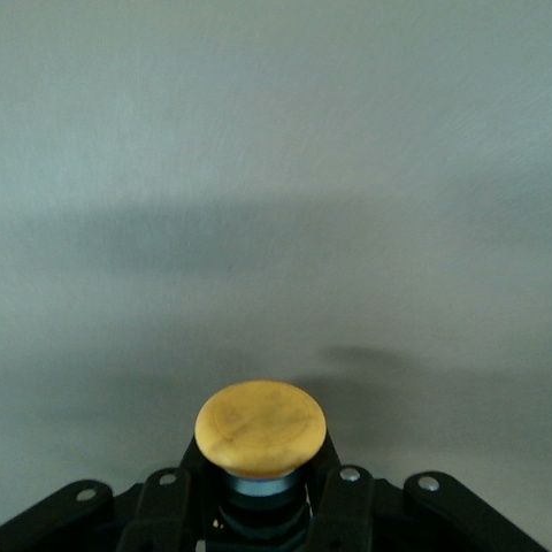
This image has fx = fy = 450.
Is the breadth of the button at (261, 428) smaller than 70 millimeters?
yes

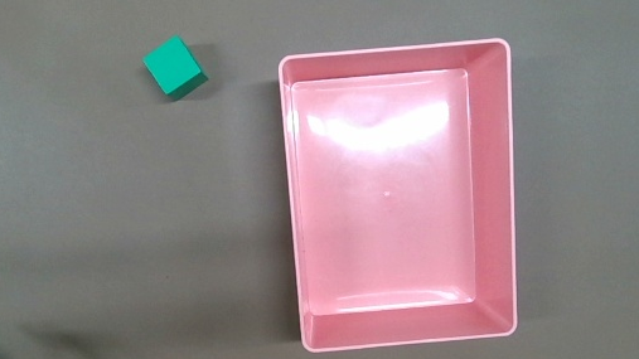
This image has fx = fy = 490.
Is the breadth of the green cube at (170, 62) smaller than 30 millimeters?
no

